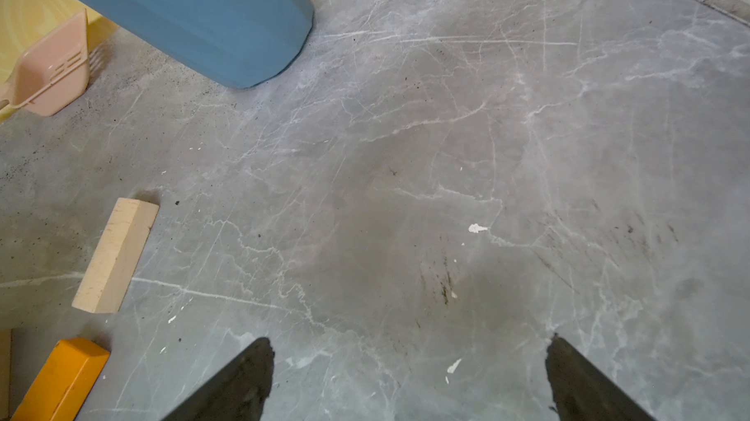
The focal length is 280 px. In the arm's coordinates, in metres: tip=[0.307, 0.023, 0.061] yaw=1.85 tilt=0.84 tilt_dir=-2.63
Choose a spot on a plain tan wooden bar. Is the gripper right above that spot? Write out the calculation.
Plain tan wooden bar: pixel (118, 251)
Spot straight below the gripper: (431, 335)
Error right in the image ~ -0.222 m
Error up in the image ~ 0.047 m
Image right, in the arm's axes = (cos(yaw), sin(yaw)) = (cos(1.85), sin(1.85)) = (-0.276, 0.961)
Image up, in the arm's axes = (-sin(yaw), cos(yaw)) = (-0.961, -0.276)
Move = error right * image right + error up * image up = -0.222 * (-0.276, 0.961) + 0.047 * (-0.961, -0.276) = (0.016, -0.226) m
Target = tip + move = (0.307, 0.023) + (0.016, -0.226) = (0.323, -0.203) m
Length of the move = sqrt(0.016**2 + (-0.226)**2) = 0.227 m
Lined up (within 0.02 m)? 0.227 >= 0.02, so no
